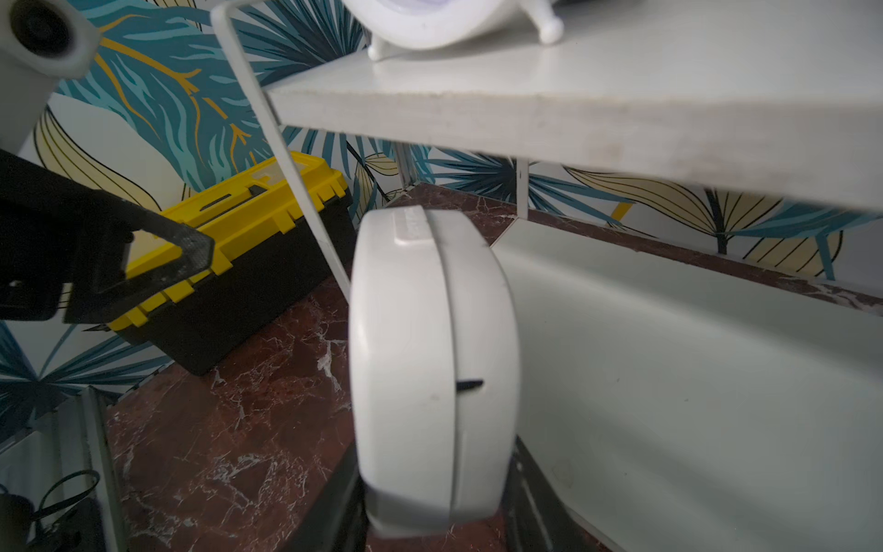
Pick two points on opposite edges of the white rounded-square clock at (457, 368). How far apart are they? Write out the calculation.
Real span ≈ 3.9 cm
Edge pixels: (350, 375), (520, 364)
Span in pixels = sqrt((520 - 350)^2 + (375 - 364)^2) = 170 px
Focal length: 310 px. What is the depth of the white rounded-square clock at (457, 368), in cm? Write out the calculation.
Depth = focal length * real span / span in pixels = 310 * 3.9 / 170 = 7.1 cm
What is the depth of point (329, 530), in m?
0.06
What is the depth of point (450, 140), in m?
0.07
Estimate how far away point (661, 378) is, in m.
0.18
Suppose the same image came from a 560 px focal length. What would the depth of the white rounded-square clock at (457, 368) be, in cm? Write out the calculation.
Depth = focal length * real span / span in pixels = 560 * 3.9 / 170 = 12.8 cm
